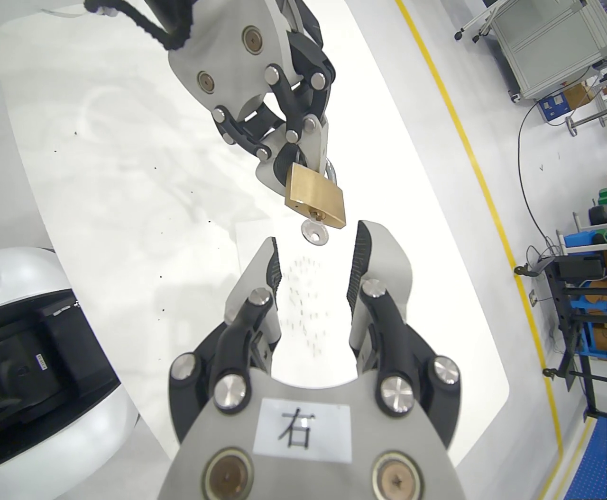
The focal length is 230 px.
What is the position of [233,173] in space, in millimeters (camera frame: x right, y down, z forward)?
(-108, -97, 322)

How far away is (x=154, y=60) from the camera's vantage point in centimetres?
29.6

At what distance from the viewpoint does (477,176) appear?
1783 mm

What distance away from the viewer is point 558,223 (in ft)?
7.527

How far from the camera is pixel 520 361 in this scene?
5.548 ft

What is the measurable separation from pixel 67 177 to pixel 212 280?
217 mm

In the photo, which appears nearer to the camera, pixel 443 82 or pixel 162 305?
pixel 162 305

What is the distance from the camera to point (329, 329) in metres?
0.344

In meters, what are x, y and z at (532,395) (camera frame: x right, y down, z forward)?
(1.853, 1.293, 1.709)

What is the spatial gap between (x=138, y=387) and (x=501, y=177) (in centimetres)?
262.8

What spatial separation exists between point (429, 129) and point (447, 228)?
1.528m

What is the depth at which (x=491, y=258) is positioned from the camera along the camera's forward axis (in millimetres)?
1705

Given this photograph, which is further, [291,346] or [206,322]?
[291,346]

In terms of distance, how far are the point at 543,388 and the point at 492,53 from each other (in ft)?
11.099

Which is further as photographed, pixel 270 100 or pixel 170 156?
pixel 270 100

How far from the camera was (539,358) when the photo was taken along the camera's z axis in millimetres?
1806

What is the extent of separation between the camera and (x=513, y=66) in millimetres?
2192

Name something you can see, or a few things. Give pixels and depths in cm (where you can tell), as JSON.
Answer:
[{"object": "table", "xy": [118, 166], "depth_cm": 27.0}, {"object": "shackle", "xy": [334, 174]}, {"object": "key", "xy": [314, 233]}, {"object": "brass lock", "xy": [316, 194]}]
